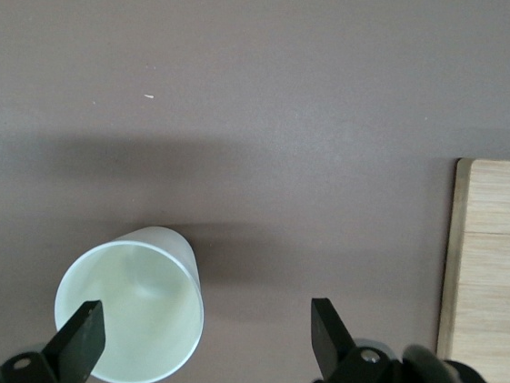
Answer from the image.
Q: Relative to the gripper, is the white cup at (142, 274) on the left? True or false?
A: true
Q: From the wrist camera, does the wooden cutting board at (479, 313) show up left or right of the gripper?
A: right
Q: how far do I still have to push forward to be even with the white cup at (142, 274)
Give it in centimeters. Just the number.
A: 9.1
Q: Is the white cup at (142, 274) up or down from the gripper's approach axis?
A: down
